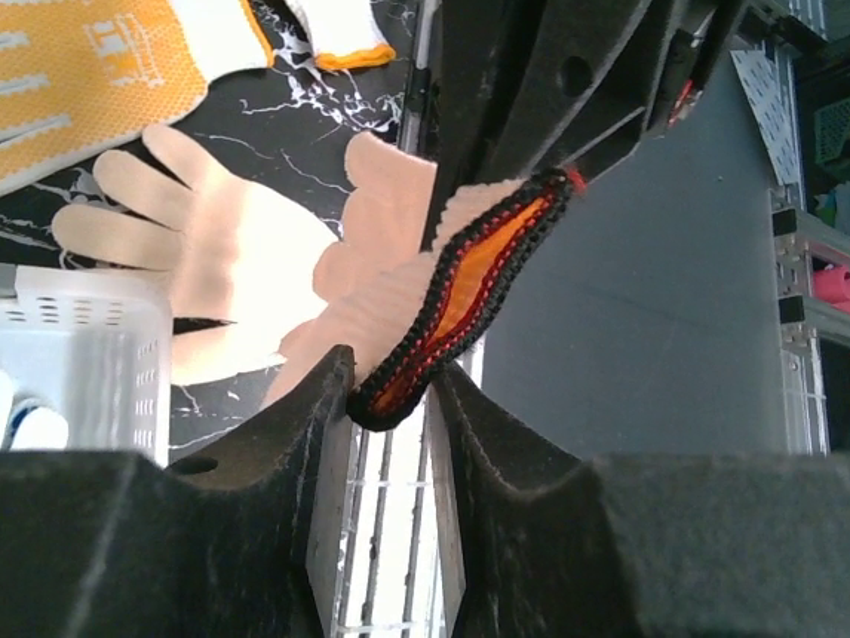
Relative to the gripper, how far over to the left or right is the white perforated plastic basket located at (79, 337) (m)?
0.175 m to the left.
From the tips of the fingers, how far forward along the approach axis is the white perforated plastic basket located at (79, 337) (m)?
0.103 m.
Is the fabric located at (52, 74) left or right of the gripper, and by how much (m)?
0.203 m to the left.
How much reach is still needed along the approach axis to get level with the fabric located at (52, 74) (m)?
0.233 m.
